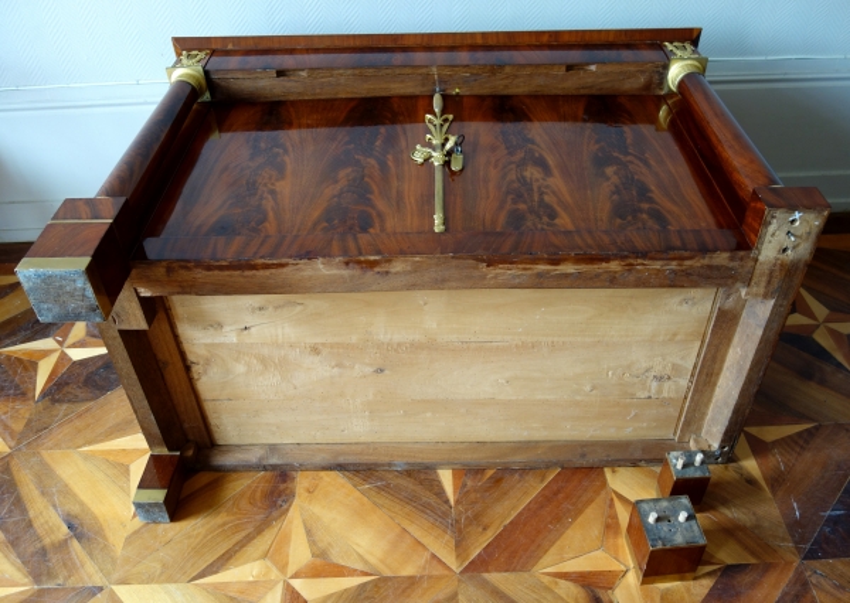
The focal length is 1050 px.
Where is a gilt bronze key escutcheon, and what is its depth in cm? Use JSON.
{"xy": [439, 156], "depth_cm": 180.8}
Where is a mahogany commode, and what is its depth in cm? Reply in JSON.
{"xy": [403, 312], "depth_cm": 178.6}
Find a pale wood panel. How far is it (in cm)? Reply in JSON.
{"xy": [444, 365], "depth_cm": 186.3}
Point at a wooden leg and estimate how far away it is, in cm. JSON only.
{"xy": [163, 486], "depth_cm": 189.8}
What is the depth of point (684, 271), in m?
1.666
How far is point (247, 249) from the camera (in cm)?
165.2
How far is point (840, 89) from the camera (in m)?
2.413
